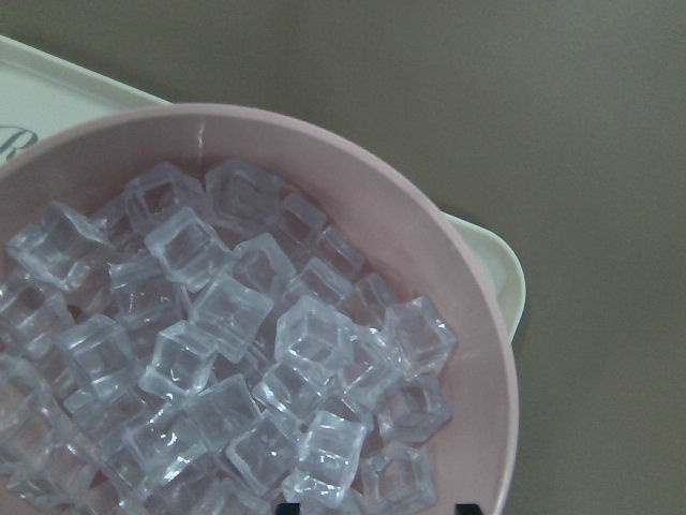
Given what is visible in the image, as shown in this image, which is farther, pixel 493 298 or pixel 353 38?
pixel 353 38

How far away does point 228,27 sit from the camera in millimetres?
245

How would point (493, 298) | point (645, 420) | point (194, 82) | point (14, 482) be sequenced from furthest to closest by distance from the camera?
point (645, 420) > point (194, 82) > point (14, 482) > point (493, 298)

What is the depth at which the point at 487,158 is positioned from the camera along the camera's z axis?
0.857 feet

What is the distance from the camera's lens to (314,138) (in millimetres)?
154

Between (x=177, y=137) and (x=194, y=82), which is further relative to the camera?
(x=194, y=82)

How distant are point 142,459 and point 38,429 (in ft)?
0.127

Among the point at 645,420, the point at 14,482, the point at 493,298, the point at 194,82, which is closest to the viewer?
the point at 493,298

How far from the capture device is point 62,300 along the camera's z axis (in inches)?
7.21

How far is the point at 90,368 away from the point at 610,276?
257 mm

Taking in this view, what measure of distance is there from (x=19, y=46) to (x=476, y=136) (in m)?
0.222

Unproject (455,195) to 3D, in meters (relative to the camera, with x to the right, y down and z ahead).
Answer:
(0.058, -0.034, 0.261)

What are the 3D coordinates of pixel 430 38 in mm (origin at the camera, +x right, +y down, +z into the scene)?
(44, -114, 255)

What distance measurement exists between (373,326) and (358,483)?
65 millimetres

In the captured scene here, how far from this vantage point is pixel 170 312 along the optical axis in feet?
0.623

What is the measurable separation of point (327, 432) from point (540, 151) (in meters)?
0.180

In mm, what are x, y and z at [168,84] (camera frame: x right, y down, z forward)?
(-85, -86, 244)

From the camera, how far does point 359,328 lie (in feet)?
0.657

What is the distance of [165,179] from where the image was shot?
186 millimetres

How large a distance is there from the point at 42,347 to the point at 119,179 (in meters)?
0.068

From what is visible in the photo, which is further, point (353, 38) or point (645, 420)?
point (645, 420)

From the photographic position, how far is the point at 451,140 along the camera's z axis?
0.259 metres

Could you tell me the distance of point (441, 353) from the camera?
199mm
